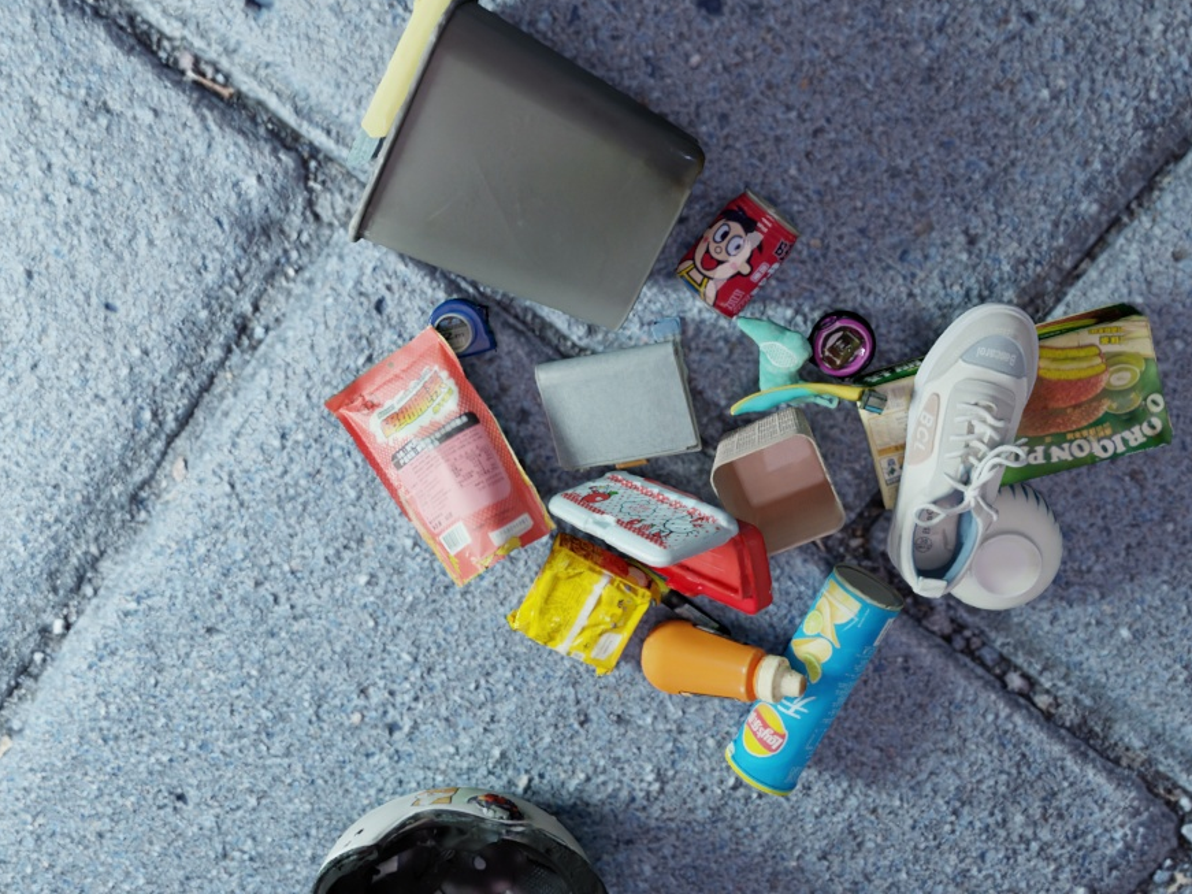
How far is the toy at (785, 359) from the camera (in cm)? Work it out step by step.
Edge pixels: (732, 407), (835, 407)
Real span ≈ 8.7 cm
Apparent span = 835 - 732 = 103 px
Focal length ≈ 1260 px
Depth = focal length · real span / apparent span = 1260 · 8.7 / 103 = 106.4 cm
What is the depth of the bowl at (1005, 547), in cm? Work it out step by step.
Edge pixels: (1031, 487), (972, 606)
Real span ≈ 11.5 cm
Apparent span = √((1031 - 972)² + (606 - 487)²) = 133 px
Depth = focal length · real span / apparent span = 1260 · 11.5 / 133 = 108.9 cm
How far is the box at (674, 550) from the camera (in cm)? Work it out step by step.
Edge pixels: (557, 493), (771, 601)
Real span ≈ 19.8 cm
Apparent span = √((771 - 557)² + (601 - 493)²) = 240 px
Depth = focal length · real span / apparent span = 1260 · 19.8 / 240 = 104.0 cm
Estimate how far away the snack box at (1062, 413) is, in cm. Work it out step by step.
Edge pixels: (868, 448), (1160, 371)
Real span ≈ 25.3 cm
Apparent span = √((1160 - 868)² + (448 - 371)²) = 302 px
Depth = focal length · real span / apparent span = 1260 · 25.3 / 302 = 105.6 cm
